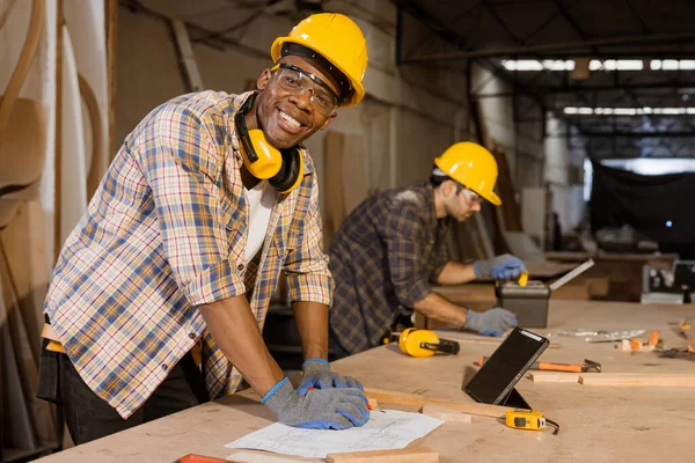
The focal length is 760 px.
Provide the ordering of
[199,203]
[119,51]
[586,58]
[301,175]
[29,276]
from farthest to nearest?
[586,58] → [119,51] → [29,276] → [301,175] → [199,203]

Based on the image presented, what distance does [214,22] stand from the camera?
6266 mm

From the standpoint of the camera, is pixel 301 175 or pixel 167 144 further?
pixel 301 175

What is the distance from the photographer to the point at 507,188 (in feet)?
43.9

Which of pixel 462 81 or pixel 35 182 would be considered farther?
pixel 462 81

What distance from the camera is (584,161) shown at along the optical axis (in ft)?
87.3

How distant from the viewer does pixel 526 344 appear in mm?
2090

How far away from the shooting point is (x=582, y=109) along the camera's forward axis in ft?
67.4

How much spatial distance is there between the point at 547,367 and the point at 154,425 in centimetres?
124

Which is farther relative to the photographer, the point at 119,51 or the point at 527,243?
the point at 527,243

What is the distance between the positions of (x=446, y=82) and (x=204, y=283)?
36.2ft

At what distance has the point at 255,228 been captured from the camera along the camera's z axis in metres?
2.07

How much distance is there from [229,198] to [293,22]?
5.92 m

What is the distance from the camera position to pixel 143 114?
5.51 meters

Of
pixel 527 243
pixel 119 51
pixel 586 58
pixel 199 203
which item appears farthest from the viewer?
pixel 527 243

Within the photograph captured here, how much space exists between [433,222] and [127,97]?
277 centimetres

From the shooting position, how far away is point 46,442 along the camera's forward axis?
355 cm

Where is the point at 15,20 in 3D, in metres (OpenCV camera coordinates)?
(-1.50, -0.96, 3.46)

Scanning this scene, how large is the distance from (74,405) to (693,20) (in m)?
11.0

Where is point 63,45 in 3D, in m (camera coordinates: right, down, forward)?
(-1.36, -0.89, 3.67)

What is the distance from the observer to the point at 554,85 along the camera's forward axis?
1658 cm

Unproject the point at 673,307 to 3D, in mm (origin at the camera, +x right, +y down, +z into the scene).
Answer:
(1774, 413, 4160)

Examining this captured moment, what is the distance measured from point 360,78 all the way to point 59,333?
100 centimetres
